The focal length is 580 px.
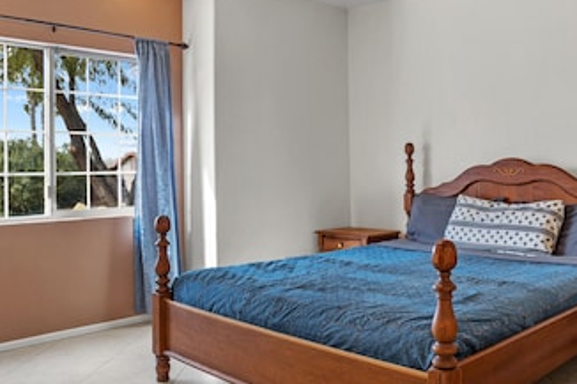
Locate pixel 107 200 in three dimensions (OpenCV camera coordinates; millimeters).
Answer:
(-1298, 57, 4613)

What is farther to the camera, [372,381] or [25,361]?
[25,361]

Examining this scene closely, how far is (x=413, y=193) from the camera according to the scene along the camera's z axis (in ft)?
15.4

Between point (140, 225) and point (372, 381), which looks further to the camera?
point (140, 225)

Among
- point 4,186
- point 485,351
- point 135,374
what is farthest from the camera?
point 4,186

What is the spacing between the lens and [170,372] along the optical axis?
3528mm

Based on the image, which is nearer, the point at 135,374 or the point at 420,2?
the point at 135,374

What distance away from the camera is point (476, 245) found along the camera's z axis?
12.3 ft

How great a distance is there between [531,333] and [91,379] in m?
2.43

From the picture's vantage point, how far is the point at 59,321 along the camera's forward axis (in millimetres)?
4364

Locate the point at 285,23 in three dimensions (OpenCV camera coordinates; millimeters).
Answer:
(-5, -1410, 4884)

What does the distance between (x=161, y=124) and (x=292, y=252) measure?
1.45 m

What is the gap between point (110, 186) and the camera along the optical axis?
4.62 metres

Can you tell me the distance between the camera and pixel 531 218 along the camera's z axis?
3589 mm

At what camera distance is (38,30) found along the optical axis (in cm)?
418

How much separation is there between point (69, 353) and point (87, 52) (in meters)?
2.05

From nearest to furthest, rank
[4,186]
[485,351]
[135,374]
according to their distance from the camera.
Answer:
[485,351]
[135,374]
[4,186]

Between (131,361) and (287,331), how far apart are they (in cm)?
160

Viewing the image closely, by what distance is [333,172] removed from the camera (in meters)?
5.23

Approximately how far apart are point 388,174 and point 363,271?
1961 mm

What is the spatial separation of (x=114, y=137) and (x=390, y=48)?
7.65ft

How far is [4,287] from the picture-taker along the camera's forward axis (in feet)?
13.6

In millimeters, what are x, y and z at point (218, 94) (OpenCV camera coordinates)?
(-499, -735, 4498)
